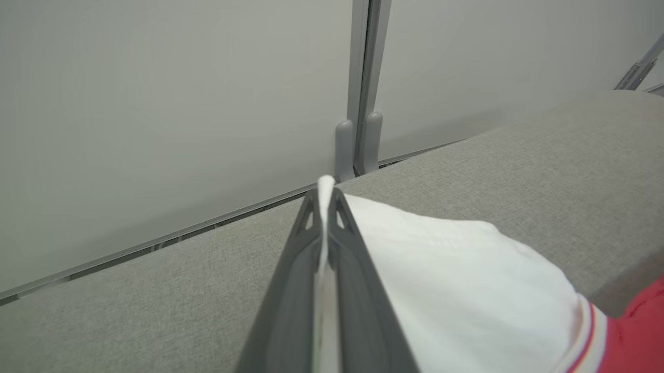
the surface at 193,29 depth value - 30.5 cm
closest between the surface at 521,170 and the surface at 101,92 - The surface at 521,170
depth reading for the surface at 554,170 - 25.0 cm
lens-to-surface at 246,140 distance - 43.0 cm
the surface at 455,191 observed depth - 23.8 cm
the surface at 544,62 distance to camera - 54.7 cm
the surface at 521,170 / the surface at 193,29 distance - 40.7 cm
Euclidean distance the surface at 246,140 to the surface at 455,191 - 33.4 cm
